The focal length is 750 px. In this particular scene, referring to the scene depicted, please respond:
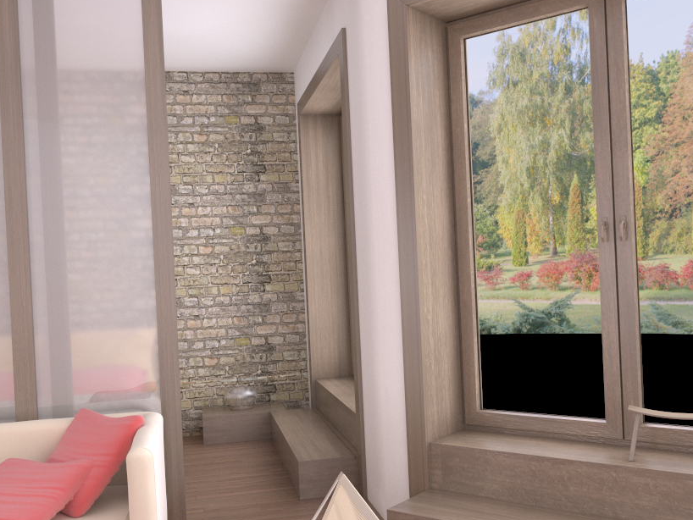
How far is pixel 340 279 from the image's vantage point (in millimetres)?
6520

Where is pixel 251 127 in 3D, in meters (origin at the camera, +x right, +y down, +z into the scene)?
(-0.86, -1.20, 6.84)

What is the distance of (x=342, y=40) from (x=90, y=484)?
9.55 feet

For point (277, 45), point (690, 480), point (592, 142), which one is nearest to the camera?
point (690, 480)

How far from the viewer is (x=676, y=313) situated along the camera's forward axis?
3.48 metres

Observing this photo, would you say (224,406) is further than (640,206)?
Yes

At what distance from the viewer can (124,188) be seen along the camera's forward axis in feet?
12.7

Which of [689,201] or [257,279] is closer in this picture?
[689,201]

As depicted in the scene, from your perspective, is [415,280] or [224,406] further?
[224,406]

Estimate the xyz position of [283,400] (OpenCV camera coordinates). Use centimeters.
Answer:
(-58, 128, 683)

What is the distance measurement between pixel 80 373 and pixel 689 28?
336 centimetres

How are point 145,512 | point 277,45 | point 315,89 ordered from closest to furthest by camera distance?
1. point 145,512
2. point 315,89
3. point 277,45

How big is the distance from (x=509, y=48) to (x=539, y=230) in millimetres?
979

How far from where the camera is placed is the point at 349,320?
653 cm

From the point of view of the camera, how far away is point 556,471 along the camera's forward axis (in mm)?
3470

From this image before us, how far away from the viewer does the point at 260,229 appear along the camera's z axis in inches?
269

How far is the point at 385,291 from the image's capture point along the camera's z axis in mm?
4065

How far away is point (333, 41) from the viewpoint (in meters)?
5.02

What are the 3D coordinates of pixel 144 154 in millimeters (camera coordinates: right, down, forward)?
(-1040, -543, 3901)

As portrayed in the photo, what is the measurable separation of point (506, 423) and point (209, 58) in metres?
4.03

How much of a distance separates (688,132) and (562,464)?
1.64 meters

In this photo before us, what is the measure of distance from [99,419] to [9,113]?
1.59m

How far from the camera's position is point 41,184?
380 centimetres
